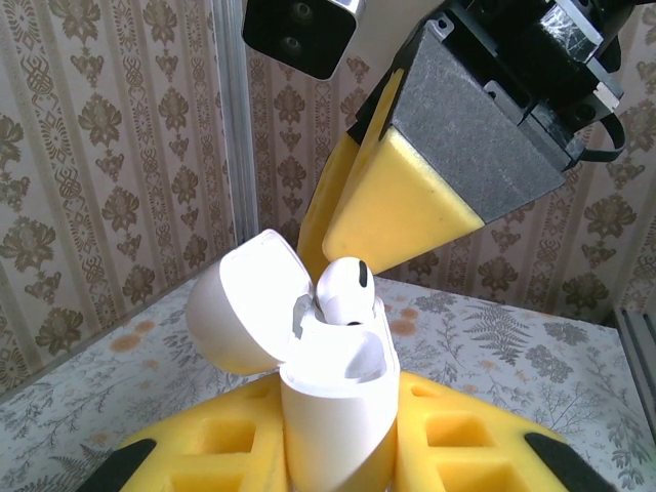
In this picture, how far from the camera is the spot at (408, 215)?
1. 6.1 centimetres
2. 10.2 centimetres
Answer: 2
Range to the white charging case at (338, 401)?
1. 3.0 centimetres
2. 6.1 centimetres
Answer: 2
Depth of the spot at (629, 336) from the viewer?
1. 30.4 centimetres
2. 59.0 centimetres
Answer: 2
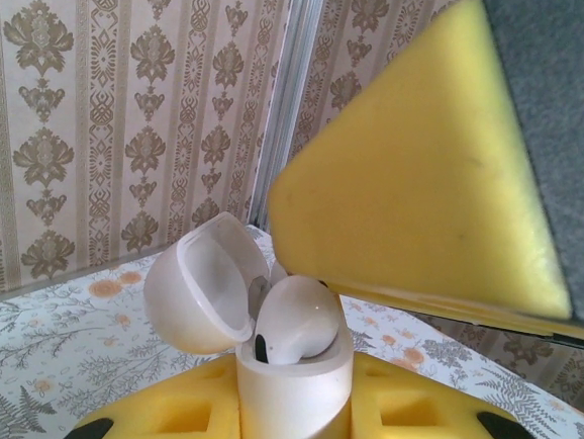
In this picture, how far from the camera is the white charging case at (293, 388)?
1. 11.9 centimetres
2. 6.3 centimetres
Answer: 2
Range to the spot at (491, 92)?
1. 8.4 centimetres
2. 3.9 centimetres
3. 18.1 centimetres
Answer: 2
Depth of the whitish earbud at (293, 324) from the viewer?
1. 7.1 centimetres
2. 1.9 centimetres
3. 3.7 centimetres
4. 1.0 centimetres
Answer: 1
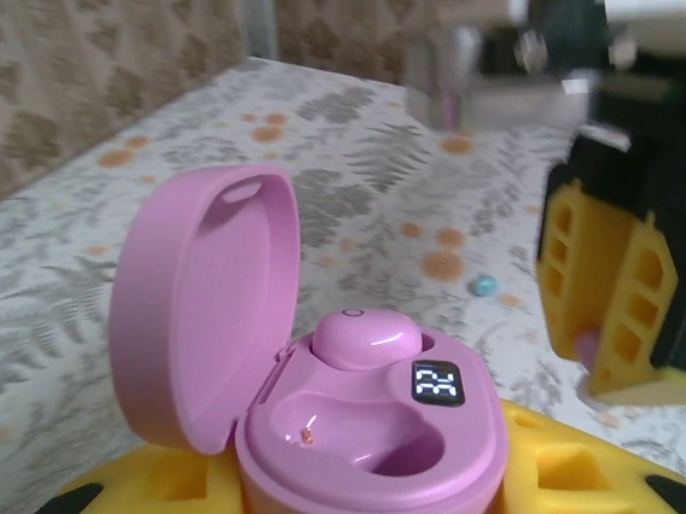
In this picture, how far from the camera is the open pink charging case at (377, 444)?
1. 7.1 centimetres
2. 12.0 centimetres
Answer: 1
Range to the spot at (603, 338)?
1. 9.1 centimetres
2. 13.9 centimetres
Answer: 2
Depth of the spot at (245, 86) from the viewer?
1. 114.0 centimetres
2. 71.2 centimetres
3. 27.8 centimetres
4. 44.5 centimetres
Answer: 2
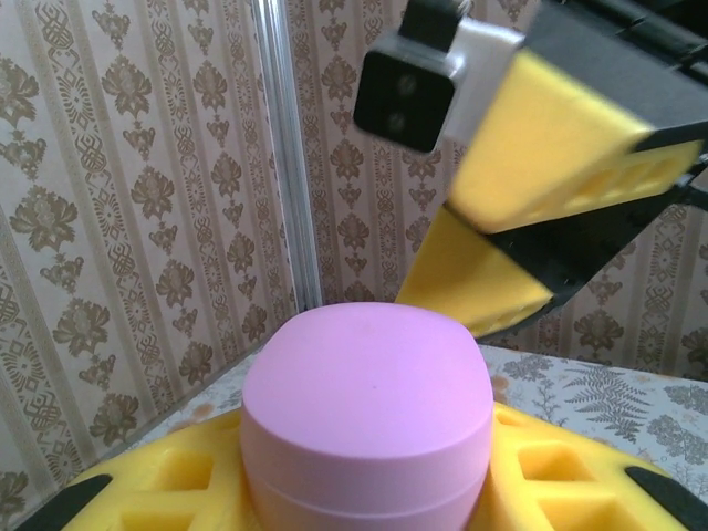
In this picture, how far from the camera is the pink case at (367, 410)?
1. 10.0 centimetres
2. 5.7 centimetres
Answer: 2
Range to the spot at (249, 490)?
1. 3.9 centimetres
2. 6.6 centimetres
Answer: 2
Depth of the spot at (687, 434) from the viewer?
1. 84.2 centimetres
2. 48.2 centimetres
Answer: 2
